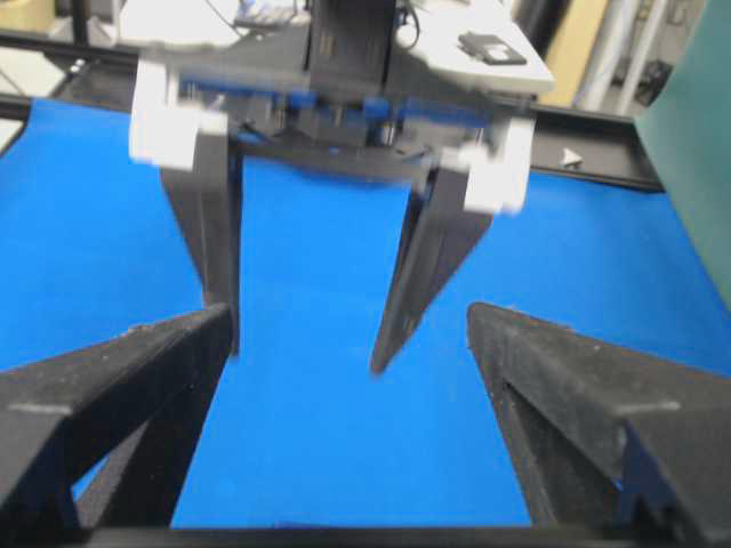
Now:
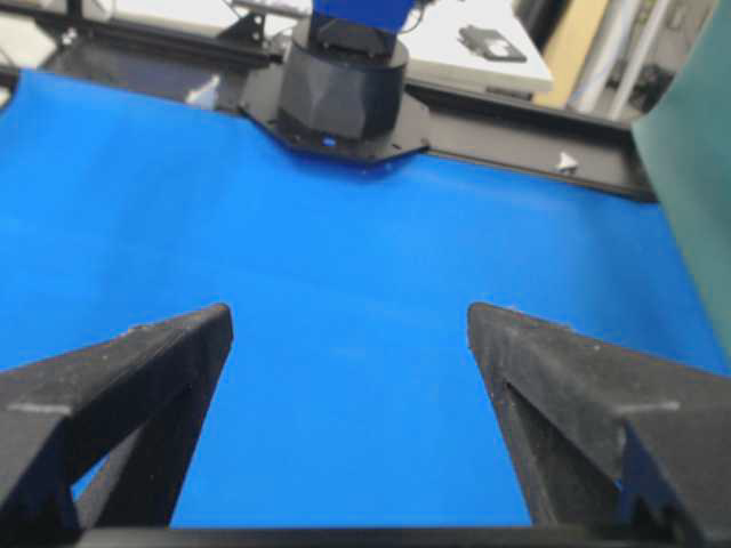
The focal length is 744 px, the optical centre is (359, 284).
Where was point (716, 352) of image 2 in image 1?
[730, 336]
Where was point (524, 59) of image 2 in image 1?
[525, 62]
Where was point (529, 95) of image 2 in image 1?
[532, 96]
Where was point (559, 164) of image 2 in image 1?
[562, 160]
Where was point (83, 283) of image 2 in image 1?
[100, 300]
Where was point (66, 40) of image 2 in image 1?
[74, 68]
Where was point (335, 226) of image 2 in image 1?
[343, 233]
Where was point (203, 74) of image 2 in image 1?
[208, 93]
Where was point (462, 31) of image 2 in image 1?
[461, 38]
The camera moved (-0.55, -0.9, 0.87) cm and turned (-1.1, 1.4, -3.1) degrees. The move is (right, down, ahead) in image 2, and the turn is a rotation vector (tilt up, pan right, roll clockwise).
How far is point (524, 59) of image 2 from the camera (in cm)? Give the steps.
In image 1: (525, 62)
Lens distortion: small
Without the rotation = (525, 62) rotated by (1.1, -1.4, 3.1) degrees = (519, 56)
Shift in x = 519 - 524 = -5 px, too small to triangulate
Estimated depth ≈ 109.5 cm
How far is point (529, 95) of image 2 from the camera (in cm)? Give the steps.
In image 1: (532, 96)
Lens distortion: small
Without the rotation = (532, 96) rotated by (1.1, -1.4, 3.1) degrees = (524, 91)
Shift in x = 524 - 529 = -5 px, too small to triangulate
Estimated depth ≈ 116.2 cm
